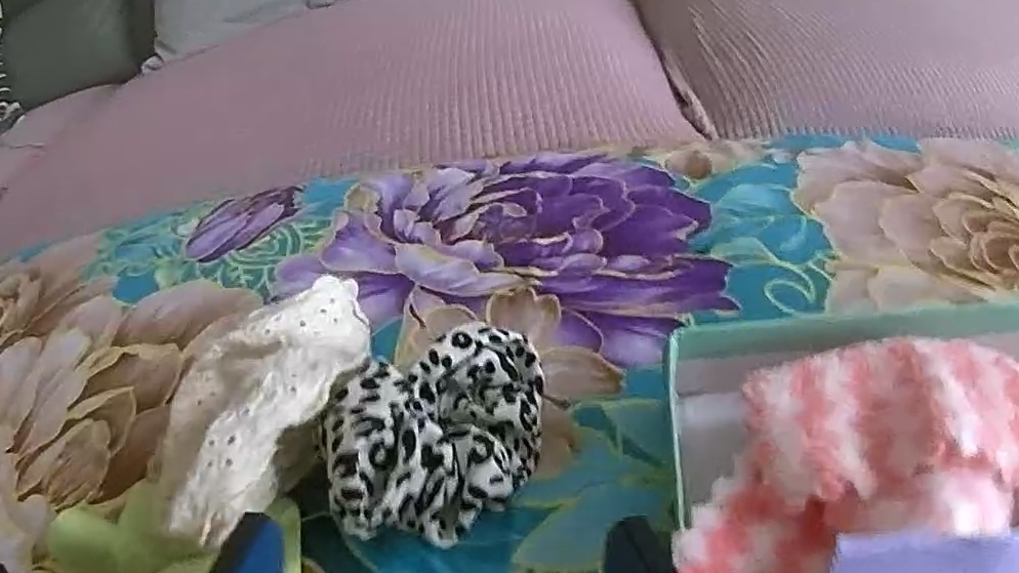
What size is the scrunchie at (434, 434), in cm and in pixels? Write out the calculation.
True span ≈ 6.3 cm
Edge pixels: (434, 338), (434, 546)
Apparent span = 546 − 338 = 208 px
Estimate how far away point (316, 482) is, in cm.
21.6
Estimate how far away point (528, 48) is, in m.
0.457
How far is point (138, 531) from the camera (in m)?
0.193
